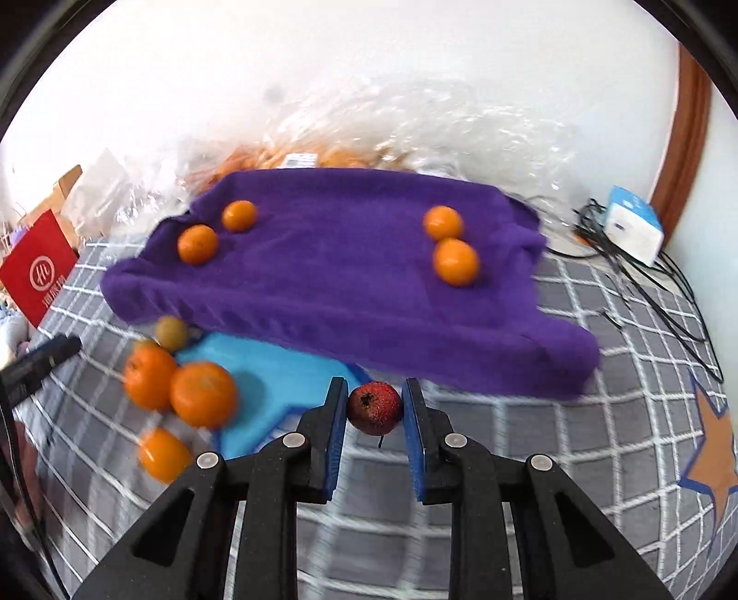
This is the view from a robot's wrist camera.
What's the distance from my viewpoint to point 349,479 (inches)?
4.9 inches.
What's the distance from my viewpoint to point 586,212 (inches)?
12.2 inches.
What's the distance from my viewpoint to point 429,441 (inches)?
3.1 inches.
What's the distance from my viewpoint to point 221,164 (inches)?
12.4 inches.
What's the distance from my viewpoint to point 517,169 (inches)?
12.2 inches.
